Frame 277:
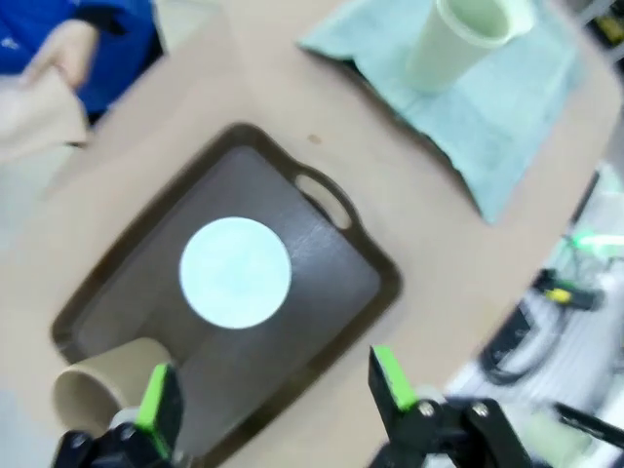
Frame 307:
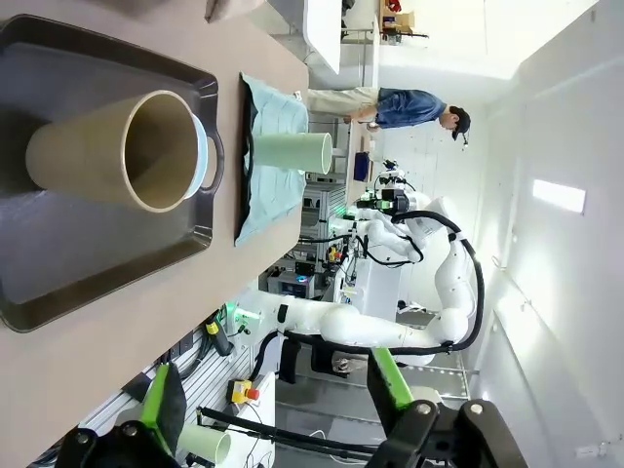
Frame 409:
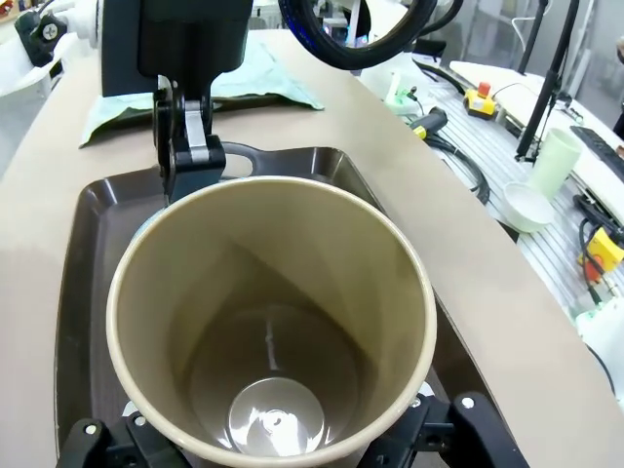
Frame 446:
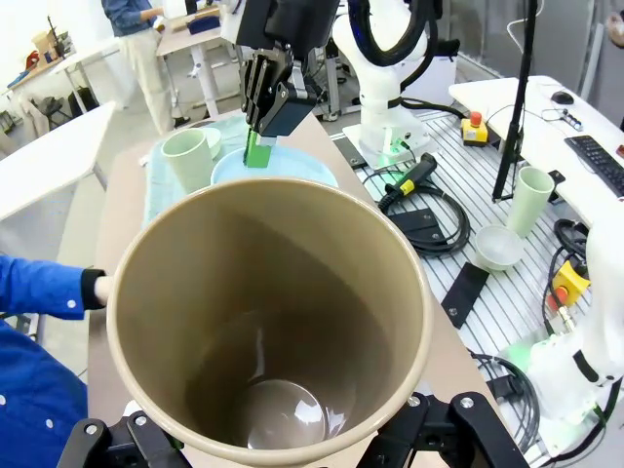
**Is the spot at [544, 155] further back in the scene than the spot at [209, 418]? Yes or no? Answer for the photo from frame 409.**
yes

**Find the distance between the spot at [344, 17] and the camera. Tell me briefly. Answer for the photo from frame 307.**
Looks like 142.8 inches.

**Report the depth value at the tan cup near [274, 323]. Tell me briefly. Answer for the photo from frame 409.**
Close to 6.3 inches.

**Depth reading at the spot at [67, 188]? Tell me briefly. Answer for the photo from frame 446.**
Close to 97.8 inches.

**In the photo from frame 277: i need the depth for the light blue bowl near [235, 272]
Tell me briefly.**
Depth: 14.2 inches.

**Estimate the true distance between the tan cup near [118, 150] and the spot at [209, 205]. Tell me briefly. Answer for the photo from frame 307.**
I'd say 15.0 inches.

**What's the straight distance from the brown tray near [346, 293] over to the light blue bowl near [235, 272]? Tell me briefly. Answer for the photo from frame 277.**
Estimated: 5.5 inches.

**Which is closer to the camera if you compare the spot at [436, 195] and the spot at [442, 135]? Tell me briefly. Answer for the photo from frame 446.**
The spot at [436, 195] is the nearer one.

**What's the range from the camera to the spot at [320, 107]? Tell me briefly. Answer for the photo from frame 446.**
It's 98.6 inches away.

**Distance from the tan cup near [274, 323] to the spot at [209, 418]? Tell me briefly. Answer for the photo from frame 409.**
They're about 2.1 inches apart.

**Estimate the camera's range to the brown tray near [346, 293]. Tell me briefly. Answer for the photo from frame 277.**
Somewhere near 16.6 inches.

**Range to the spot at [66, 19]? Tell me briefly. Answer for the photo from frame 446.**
Its depth is about 95.1 inches.

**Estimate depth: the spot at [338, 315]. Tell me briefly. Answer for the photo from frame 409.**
The camera is 5.8 inches from the spot at [338, 315].

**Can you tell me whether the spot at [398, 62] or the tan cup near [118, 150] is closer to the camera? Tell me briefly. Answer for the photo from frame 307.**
The tan cup near [118, 150] is nearer the lens.

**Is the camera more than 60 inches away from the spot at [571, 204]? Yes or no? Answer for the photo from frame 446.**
no

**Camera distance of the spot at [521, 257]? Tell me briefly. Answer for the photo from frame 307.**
It's roughly 123.8 inches from the lens.

